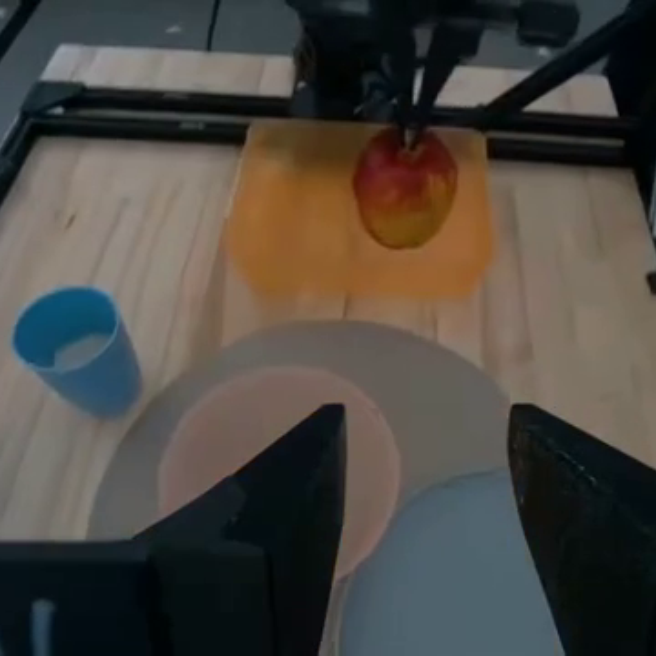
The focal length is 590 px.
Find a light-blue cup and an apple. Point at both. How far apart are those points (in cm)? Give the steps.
Light-blue cup: at (73, 345), depth ≈ 49.0 cm
Apple: at (405, 175), depth ≈ 44.9 cm
Offset in the image plane ≈ 30.4 cm
Depth offset = 49.0 - 44.9 = 4.1 cm
Straight-line distance = √(offset in the image plane² + depth offset²) = √(30.4² + 4.1²) = 30.7 cm
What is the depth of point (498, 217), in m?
0.67
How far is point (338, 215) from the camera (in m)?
0.65
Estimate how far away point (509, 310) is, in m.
0.59
